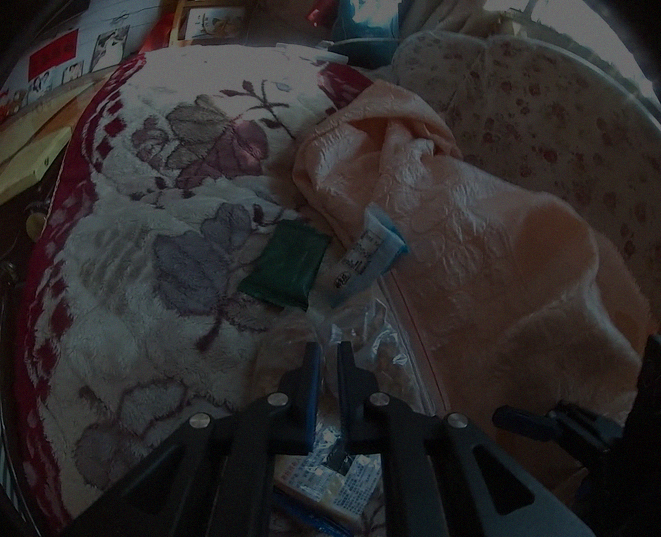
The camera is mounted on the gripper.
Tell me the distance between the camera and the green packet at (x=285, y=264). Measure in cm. 20.0
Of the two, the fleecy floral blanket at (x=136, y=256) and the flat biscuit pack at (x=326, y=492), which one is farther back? fleecy floral blanket
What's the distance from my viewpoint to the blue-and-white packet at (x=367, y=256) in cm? 18.4
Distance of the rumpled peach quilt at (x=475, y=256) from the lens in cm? 16.9
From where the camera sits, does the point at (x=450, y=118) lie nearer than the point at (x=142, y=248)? nope
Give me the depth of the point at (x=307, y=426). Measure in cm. 6.9
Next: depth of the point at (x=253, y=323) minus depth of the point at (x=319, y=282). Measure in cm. -3.3
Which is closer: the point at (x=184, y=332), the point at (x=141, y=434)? point at (x=141, y=434)
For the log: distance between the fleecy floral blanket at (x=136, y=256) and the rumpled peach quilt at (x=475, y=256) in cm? 26.5
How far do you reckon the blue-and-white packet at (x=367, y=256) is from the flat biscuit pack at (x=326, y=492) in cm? 15.6
